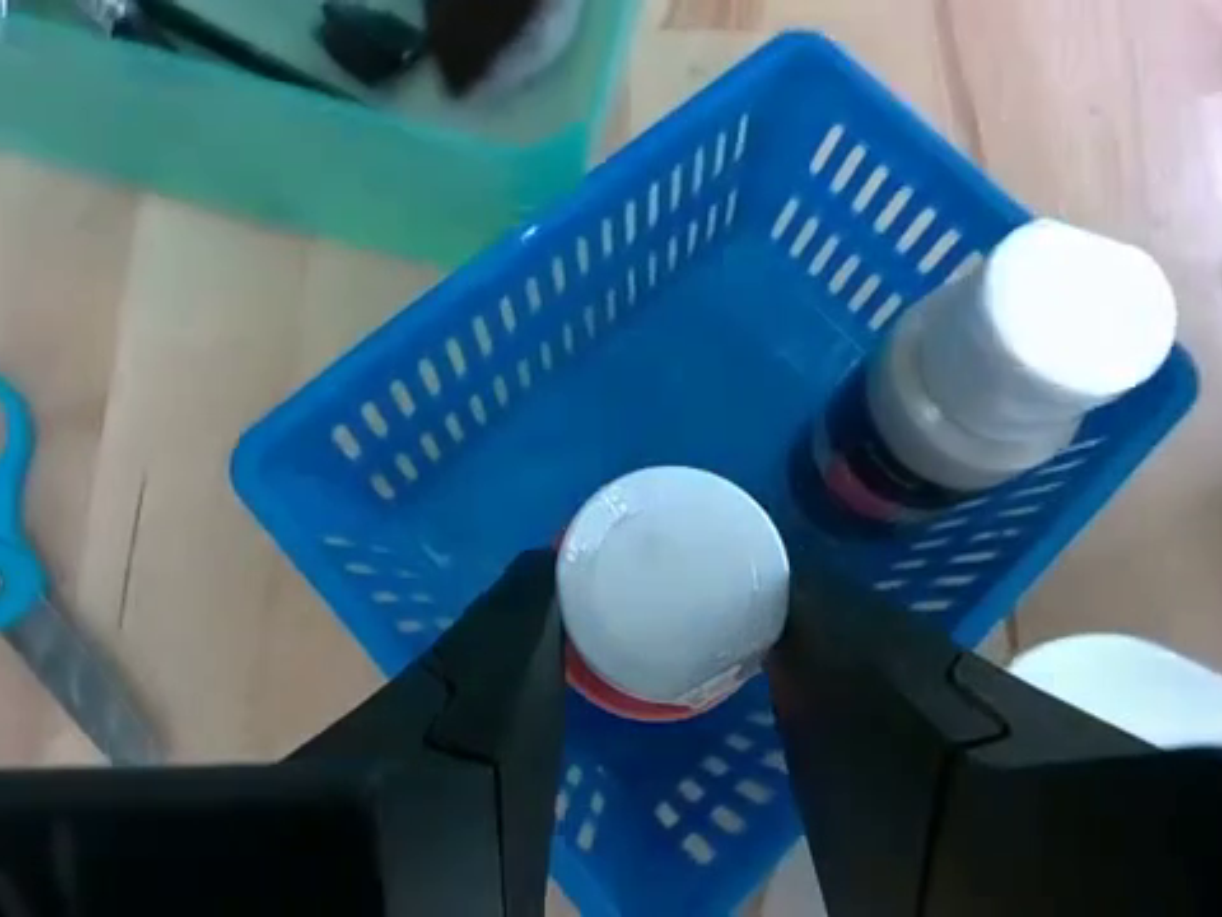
Operator: Let's figure out how wide the white cap near <668, 566> is. I need it in centimeters. Return JSON.
Robot: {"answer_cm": 2.6}
Operator: How far does the camera sit from the white cap near <668, 566>? I need it in centimeters. Return JSON.
Robot: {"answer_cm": 9.5}
